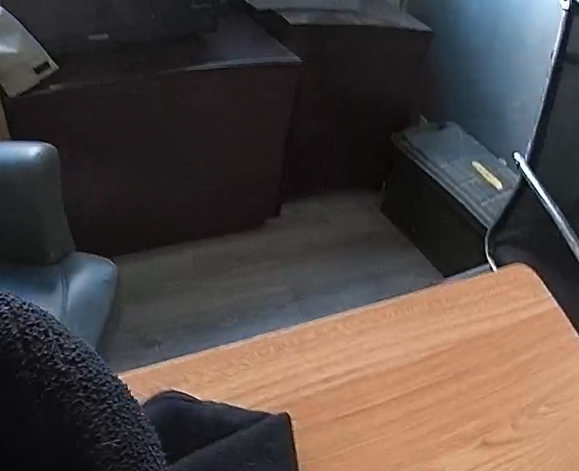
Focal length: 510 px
depth of the spot at pixel <480, 12>
Give it in m. Just the number.

1.64

Checking: how far is the spot at pixel <467, 318> from my camera right now? Give it in m. Just the number.

0.47

Say the depth of the spot at pixel <355, 214>. Give it in m. Just the number.

1.74

which is nearer, the spot at pixel <206, 81> or the spot at pixel <434, 156>

spot at pixel <206, 81>

Say how far the spot at pixel <470, 212> is from the spot at pixel <451, 259>. Give it in m. Just the number.

0.24

Depth reading at the spot at pixel <470, 212>? Give it in m. Just the number.

1.40

